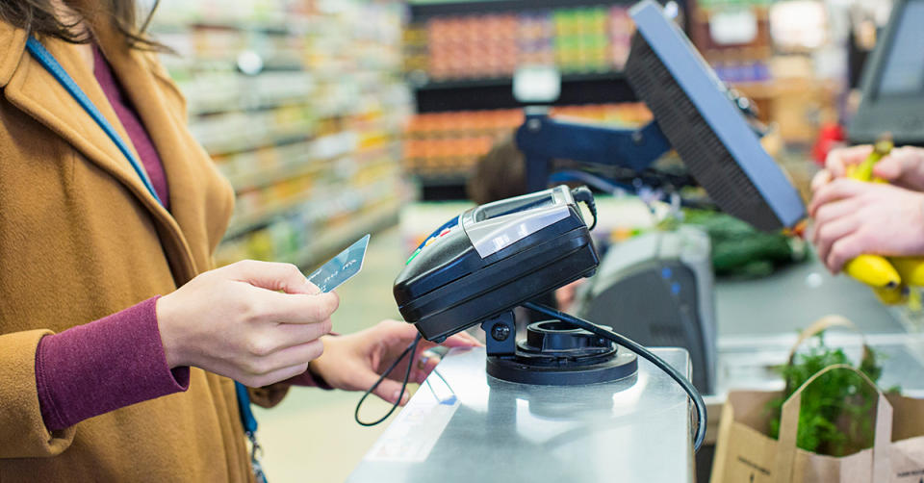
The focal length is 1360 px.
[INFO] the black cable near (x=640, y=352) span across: 0.6 centimetres
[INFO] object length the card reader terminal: 18.0 centimetres
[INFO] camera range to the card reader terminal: 111.4 centimetres
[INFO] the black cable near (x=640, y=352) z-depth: 116.4 centimetres
